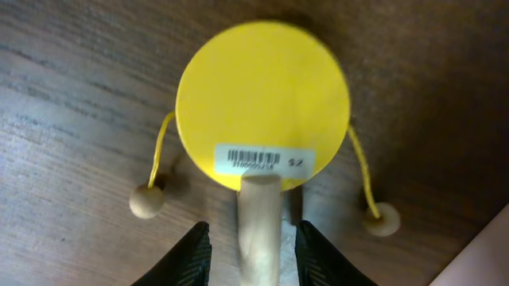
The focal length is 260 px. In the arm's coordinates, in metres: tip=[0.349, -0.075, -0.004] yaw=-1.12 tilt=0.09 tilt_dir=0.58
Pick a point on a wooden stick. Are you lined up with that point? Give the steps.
Wooden stick: at (258, 205)
Spot straight below the gripper: (252, 234)
Error right in the image ≈ 0.002 m
Error up in the image ≈ 0.021 m
Image right, in the arm's axes = (cos(yaw), sin(yaw)) = (cos(-1.12), sin(-1.12)) = (0.436, -0.900)
Image up, in the arm's axes = (-sin(yaw), cos(yaw)) = (0.900, 0.436)
Move = error right * image right + error up * image up = 0.002 * (0.436, -0.900) + 0.021 * (0.900, 0.436) = (0.020, 0.007) m
Goal = tip + move = (0.349, -0.075) + (0.020, 0.007) = (0.369, -0.068) m
Length of the move = sqrt(0.020^2 + 0.007^2) = 0.021 m
Lined up (within 0.02 m)? 0.021 >= 0.02, so no
